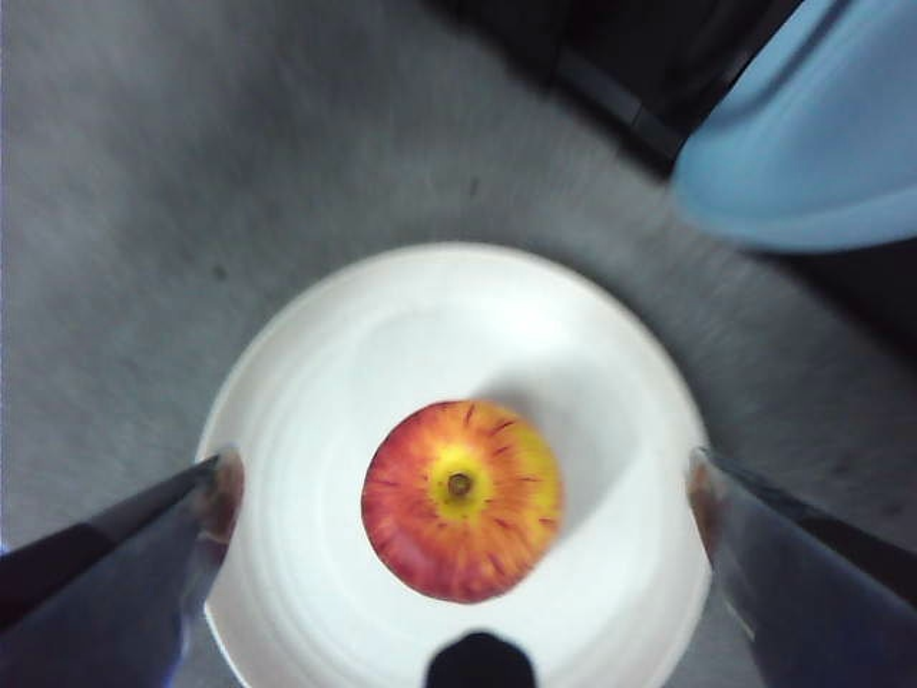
you're the gripper. is the apple less than 0.05 m from your fingertips? (Y/N)
N.
you're the gripper. is the plate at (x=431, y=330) less than 0.11 m from your fingertips? (Y/N)
N.
